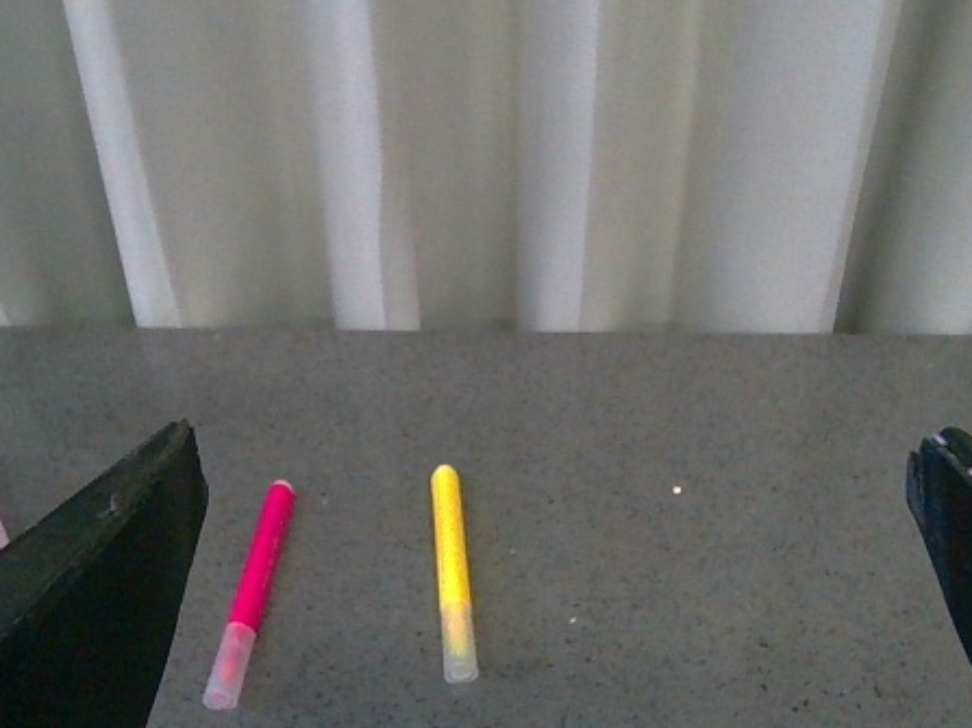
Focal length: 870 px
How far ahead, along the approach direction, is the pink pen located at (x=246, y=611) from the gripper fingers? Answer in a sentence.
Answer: The axial distance from the jaws to the pink pen located at (x=246, y=611) is 20.0 centimetres.
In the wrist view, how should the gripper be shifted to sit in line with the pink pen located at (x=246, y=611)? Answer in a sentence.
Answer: The end effector points straight at the pink pen located at (x=246, y=611) after shifting 11.8 centimetres to the left and 28.8 centimetres down.
